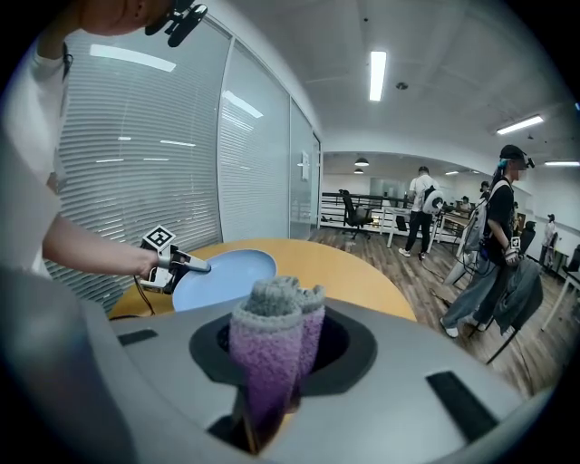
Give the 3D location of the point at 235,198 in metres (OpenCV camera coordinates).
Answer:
(-0.388, -0.218, 0.960)

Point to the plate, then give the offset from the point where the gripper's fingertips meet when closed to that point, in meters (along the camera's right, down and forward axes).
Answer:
(225,275), offset (-0.165, 0.080, 0.239)

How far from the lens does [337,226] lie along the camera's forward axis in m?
3.815

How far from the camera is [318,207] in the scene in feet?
11.922

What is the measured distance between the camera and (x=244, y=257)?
0.395 meters

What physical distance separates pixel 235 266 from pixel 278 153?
1.423m

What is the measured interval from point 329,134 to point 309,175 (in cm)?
176.2

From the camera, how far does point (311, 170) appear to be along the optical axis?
2669 mm

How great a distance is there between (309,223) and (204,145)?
2.466 meters

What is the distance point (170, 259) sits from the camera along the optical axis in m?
0.266

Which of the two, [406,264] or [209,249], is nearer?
[209,249]

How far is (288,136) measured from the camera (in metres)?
1.581

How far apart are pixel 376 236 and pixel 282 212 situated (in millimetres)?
2730

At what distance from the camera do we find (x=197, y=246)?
0.748m

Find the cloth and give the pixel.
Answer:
[271, 344]

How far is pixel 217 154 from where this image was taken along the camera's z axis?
75.2cm

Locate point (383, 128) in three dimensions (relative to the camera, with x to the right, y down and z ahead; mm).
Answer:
(2422, -2510, 2577)

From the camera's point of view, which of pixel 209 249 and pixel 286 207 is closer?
pixel 209 249

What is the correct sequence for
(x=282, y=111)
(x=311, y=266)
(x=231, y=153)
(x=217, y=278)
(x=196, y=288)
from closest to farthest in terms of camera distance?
1. (x=196, y=288)
2. (x=217, y=278)
3. (x=311, y=266)
4. (x=231, y=153)
5. (x=282, y=111)
